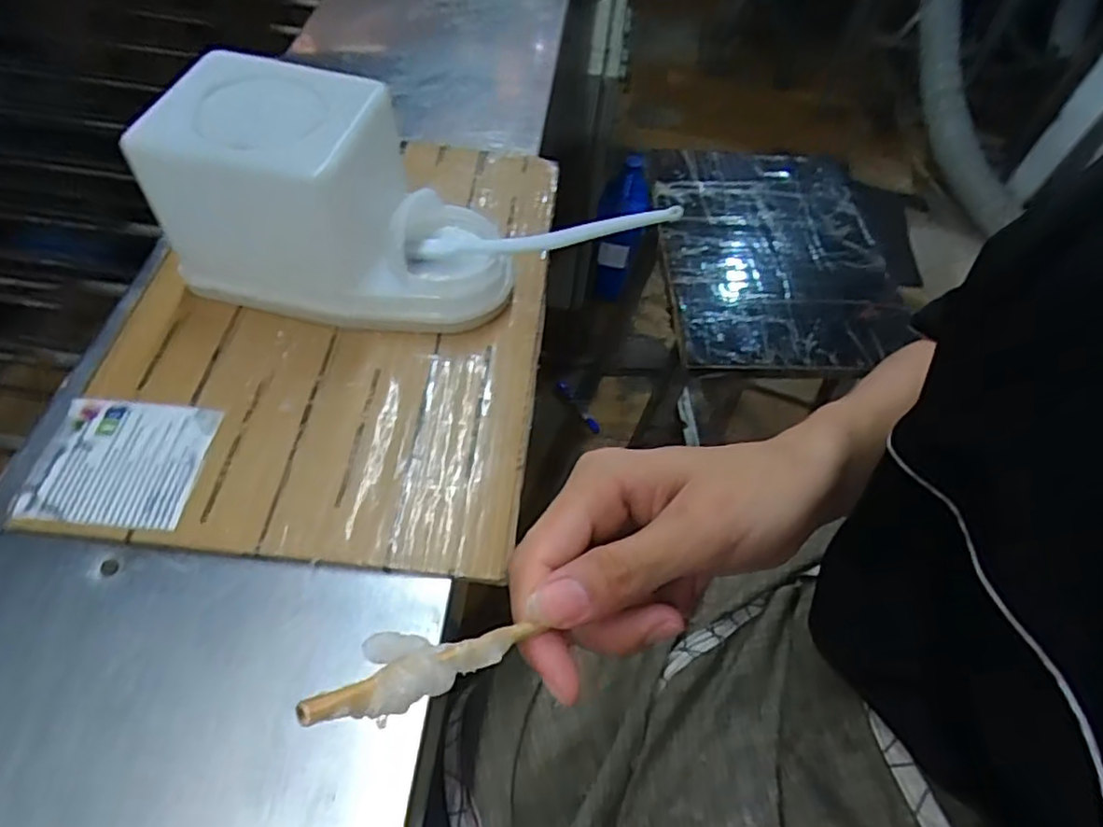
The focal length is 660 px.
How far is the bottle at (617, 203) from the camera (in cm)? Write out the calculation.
Edge pixels: (643, 157), (592, 292)
Real size ≈ 31.0 cm
Size in pixels = sqrt((643 - 592)^2 + (292 - 157)^2) = 144 px
Depth = focal length * real size / size in pixels = 660 * 31.0 / 144 = 142.1 cm
